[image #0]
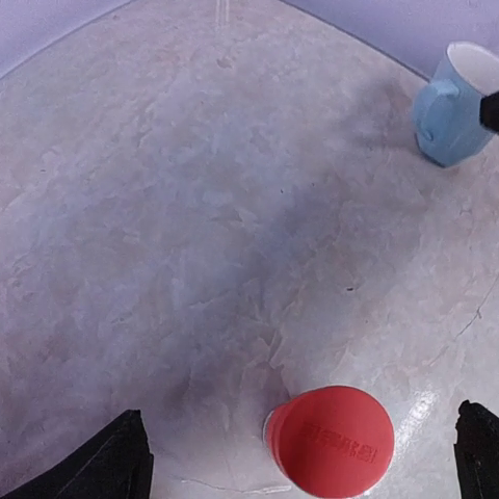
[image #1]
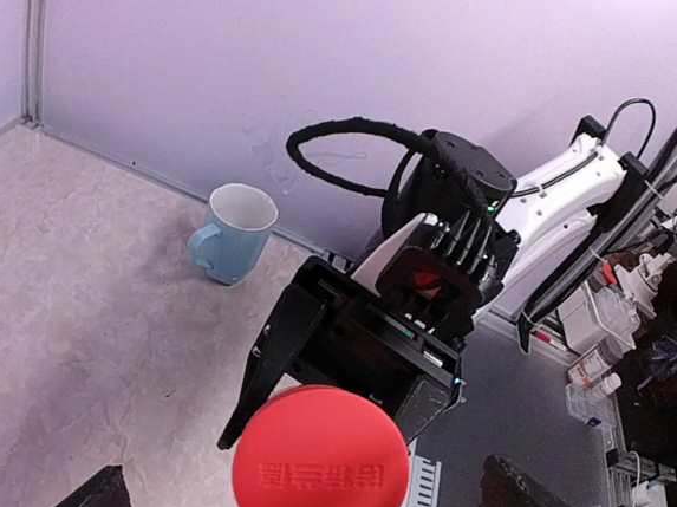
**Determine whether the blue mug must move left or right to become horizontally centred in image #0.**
Left

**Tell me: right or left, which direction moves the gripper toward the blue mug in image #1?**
Left

